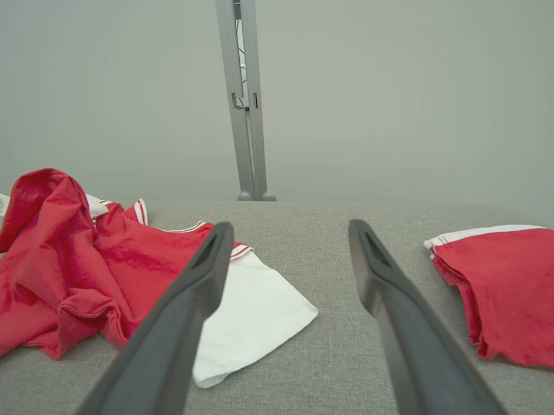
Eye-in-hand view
Give the depth of the point at 316,79 relative to the camera.
A) 6.6 in
B) 16.2 in
C) 10.3 in
D) 25.4 in
D) 25.4 in

Tell me how far into the scene the point at 340,318 sits, measured from the camera.
A) 5.4 in
B) 10.9 in
C) 2.7 in
B) 10.9 in

What's the camera's distance to the point at 268,95?
A) 26.7 in
B) 88.6 in
C) 48.6 in
D) 14.6 in
A) 26.7 in

Please compare the point at 174,340 and the point at 538,136 and say which is nearer to the camera.
A) the point at 174,340
B) the point at 538,136
A) the point at 174,340

which of the point at 484,116 and the point at 210,389 does the camera see from farther away
A) the point at 210,389
B) the point at 484,116
B) the point at 484,116

